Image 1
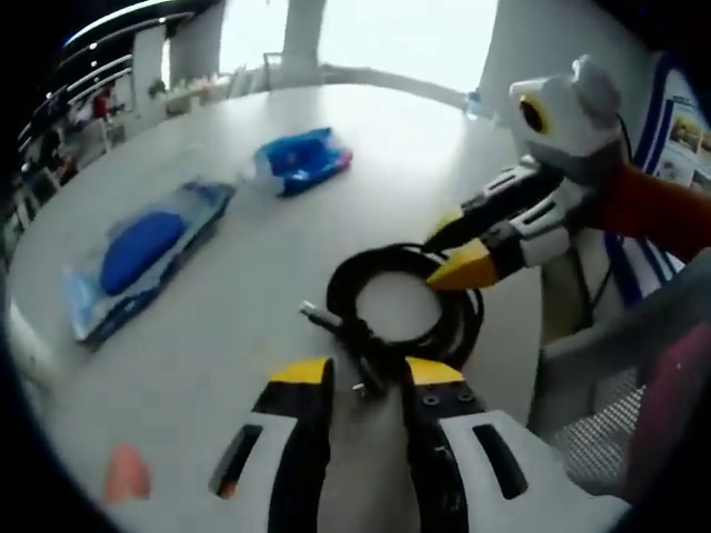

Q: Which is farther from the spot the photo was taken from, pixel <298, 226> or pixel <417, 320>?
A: pixel <298, 226>
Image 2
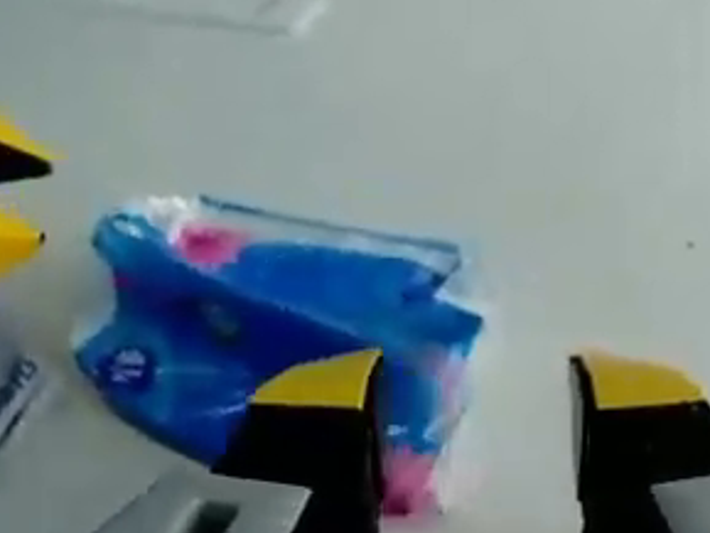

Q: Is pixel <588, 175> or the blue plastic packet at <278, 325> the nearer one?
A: the blue plastic packet at <278, 325>
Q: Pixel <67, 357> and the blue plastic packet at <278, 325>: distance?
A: 10.3 cm
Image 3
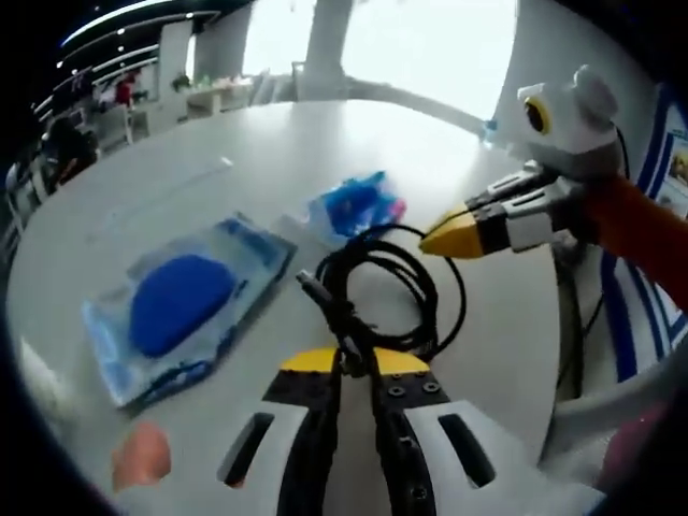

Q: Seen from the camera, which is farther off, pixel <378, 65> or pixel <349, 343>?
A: pixel <378, 65>
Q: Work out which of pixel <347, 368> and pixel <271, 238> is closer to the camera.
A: pixel <347, 368>
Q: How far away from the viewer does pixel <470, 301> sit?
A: 21.4 cm
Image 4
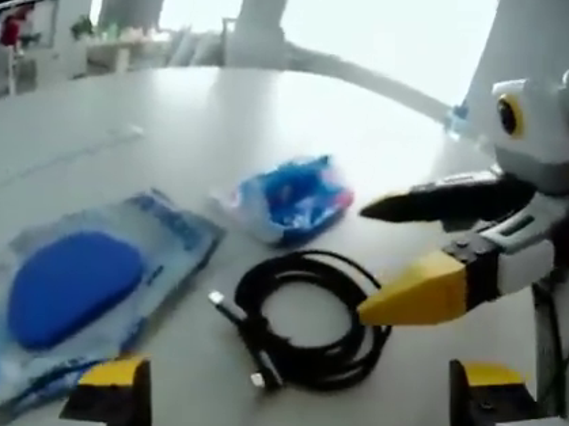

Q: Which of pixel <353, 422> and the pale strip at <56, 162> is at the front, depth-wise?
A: pixel <353, 422>
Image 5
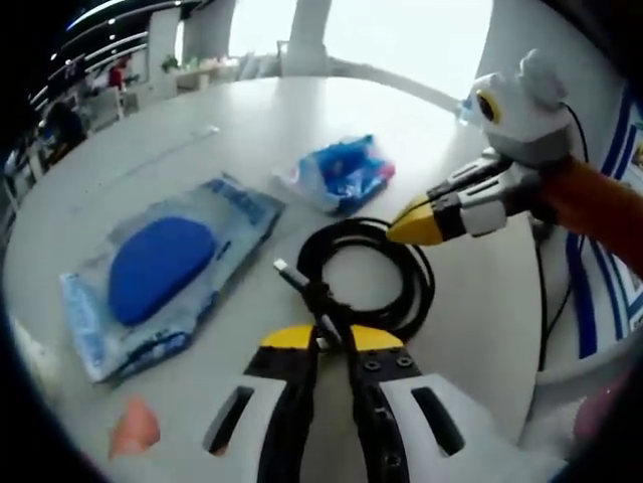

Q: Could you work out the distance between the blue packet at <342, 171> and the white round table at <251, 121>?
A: 26.1 cm
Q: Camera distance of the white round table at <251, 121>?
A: 35.8 cm
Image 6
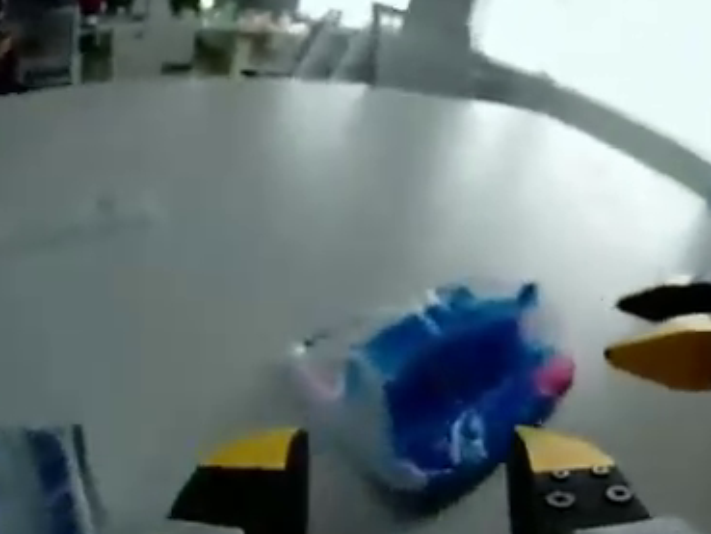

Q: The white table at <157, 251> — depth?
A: 25.3 cm
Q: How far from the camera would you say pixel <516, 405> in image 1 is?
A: 11.4 cm
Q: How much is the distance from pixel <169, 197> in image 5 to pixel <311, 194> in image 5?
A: 16.3 cm
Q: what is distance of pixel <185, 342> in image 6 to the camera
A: 19.6 cm
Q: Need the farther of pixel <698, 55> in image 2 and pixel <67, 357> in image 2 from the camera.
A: pixel <698, 55> in image 2
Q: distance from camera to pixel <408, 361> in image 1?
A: 10.5 cm
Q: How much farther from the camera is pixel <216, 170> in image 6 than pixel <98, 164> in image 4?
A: 8.5 cm
